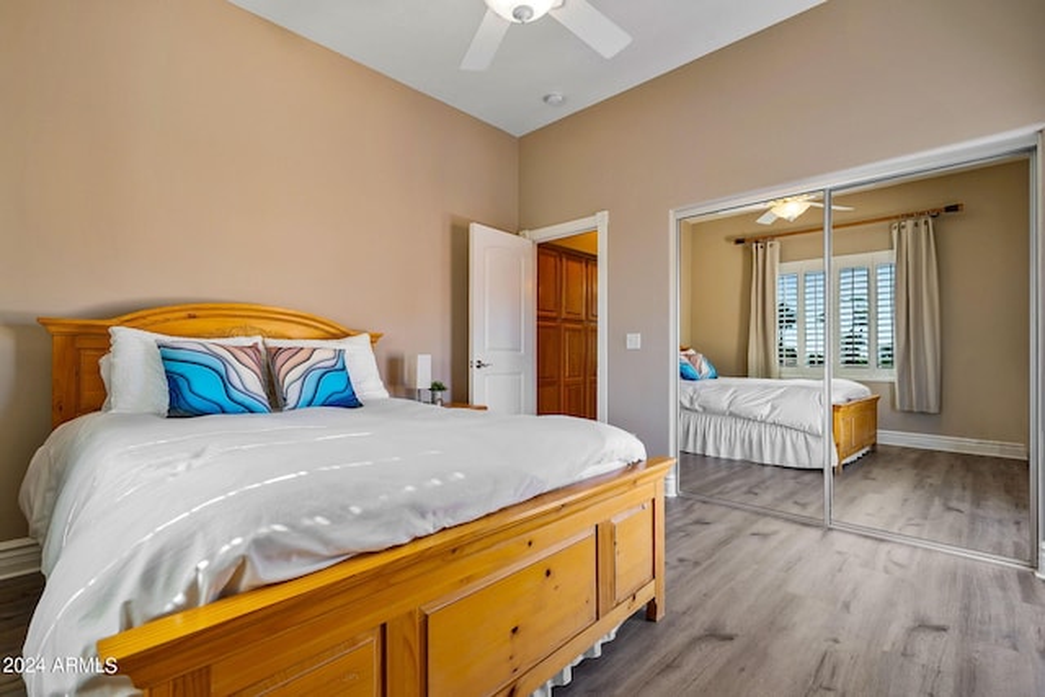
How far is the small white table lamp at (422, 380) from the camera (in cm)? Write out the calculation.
Opposite edges: (423, 354), (423, 402)
Actual span ≈ 34.0 cm
Apparent span = 402 - 354 = 48 px
Focal length ≈ 490 px
Distance from the camera = focal length × actual span / apparent span = 490 × 34.0 / 48 = 347.1 cm
